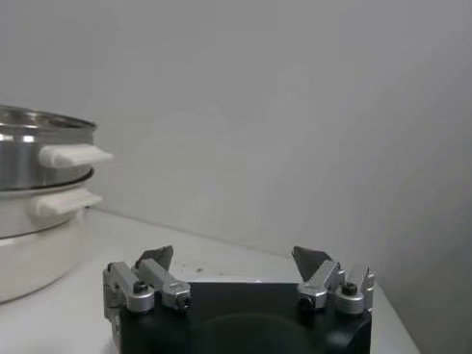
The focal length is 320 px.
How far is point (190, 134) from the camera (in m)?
0.683
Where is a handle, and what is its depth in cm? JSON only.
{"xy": [58, 156], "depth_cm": 35.7}
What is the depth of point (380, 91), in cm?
59.1
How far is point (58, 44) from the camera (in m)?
0.717
